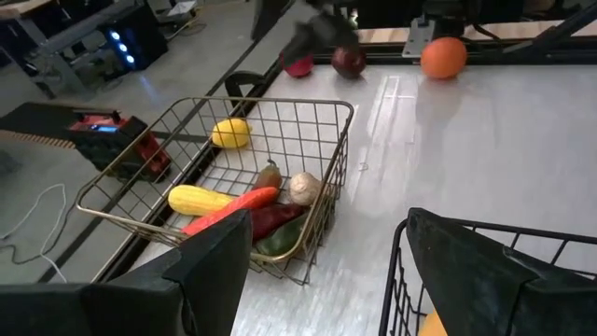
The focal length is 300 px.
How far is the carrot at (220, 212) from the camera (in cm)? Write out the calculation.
Real span ≈ 13.4 cm
Endpoints: (182, 228), (277, 190)
Span in the image = √((277 - 182)² + (228 - 190)²) = 102 px
Distance = focal length · real span / span in the image = 300 · 13.4 / 102 = 39.4 cm
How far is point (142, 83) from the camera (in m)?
3.025
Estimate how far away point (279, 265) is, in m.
0.370
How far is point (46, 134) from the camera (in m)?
2.644
